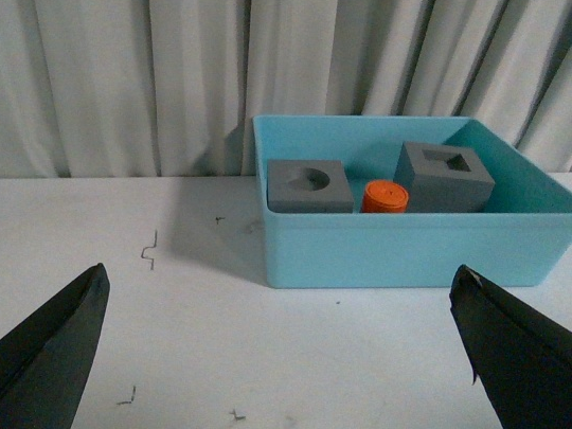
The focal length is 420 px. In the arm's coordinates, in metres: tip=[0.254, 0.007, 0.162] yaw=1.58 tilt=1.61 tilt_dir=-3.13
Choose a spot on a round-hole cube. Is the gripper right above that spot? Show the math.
Round-hole cube: pixel (309, 186)
Spot straight below the gripper: below the image
Offset right in the image ≈ 0.085 m
Offset up in the image ≈ 0.338 m
Image right, in the arm's axes = (cos(yaw), sin(yaw)) = (cos(1.58), sin(1.58)) = (-0.009, 1.000)
Image up, in the arm's axes = (-sin(yaw), cos(yaw)) = (-1.000, -0.009)
Move = offset right · image right + offset up · image up = 0.085 · (-0.009, 1.000) + 0.338 · (-1.000, -0.009) = (-0.339, 0.082) m
Goal = tip + move = (0.254, 0.007) + (-0.339, 0.082) = (-0.085, 0.089) m
Length of the move = √((-0.339)² + 0.082²) = 0.349 m
Lined up (within 0.02 m)? 0.349 ≥ 0.02, so no
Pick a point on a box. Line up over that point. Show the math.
Box: pixel (403, 244)
Spot straight below the gripper: below the image
Offset right in the image ≈ 0.164 m
Offset up in the image ≈ 0.254 m
Image right, in the arm's axes = (cos(yaw), sin(yaw)) = (cos(1.58), sin(1.58)) = (-0.009, 1.000)
Image up, in the arm's axes = (-sin(yaw), cos(yaw)) = (-1.000, -0.009)
Move = offset right · image right + offset up · image up = 0.164 · (-0.009, 1.000) + 0.254 · (-1.000, -0.009) = (-0.255, 0.162) m
Goal = tip + move = (0.254, 0.007) + (-0.255, 0.162) = (-0.001, 0.169) m
Length of the move = √((-0.255)² + 0.162²) = 0.302 m
Lined up before moving (within 0.02 m)? 0.302 ≥ 0.02, so no
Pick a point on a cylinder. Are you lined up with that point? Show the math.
Cylinder: pixel (387, 196)
Spot straight below the gripper: below the image
Offset right in the image ≈ 0.168 m
Offset up in the image ≈ 0.321 m
Image right, in the arm's axes = (cos(yaw), sin(yaw)) = (cos(1.58), sin(1.58)) = (-0.009, 1.000)
Image up, in the arm's axes = (-sin(yaw), cos(yaw)) = (-1.000, -0.009)
Move = offset right · image right + offset up · image up = 0.168 · (-0.009, 1.000) + 0.321 · (-1.000, -0.009) = (-0.323, 0.165) m
Goal = tip + move = (0.254, 0.007) + (-0.323, 0.165) = (-0.069, 0.172) m
Length of the move = √((-0.323)² + 0.165²) = 0.363 m
Lined up (within 0.02 m)? 0.363 ≥ 0.02, so no
